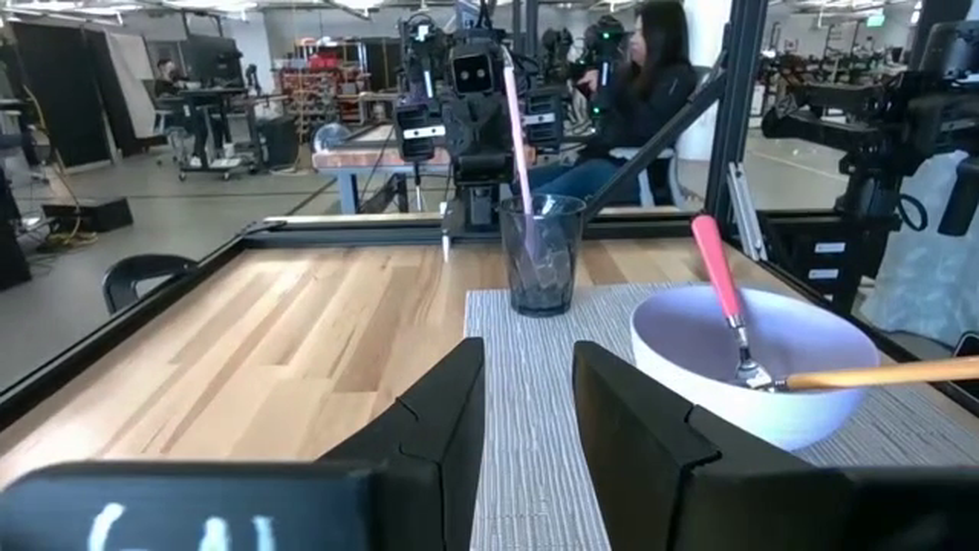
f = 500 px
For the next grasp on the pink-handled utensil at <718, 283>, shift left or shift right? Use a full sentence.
Relative to my fingers, the pink-handled utensil at <718, 283> is on my right.
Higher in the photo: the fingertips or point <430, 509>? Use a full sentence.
The fingertips are higher in the photo.
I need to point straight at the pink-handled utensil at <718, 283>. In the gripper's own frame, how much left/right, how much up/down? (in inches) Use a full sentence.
The alignment correction needed for the pink-handled utensil at <718, 283> in the gripper frame is 6.6 inches to the right and 3.2 inches down.
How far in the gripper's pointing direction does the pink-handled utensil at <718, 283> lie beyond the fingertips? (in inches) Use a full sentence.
The fingertips would come level with the pink-handled utensil at <718, 283> after a forward move of 10.6 inches.
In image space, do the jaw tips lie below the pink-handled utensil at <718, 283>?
Yes.
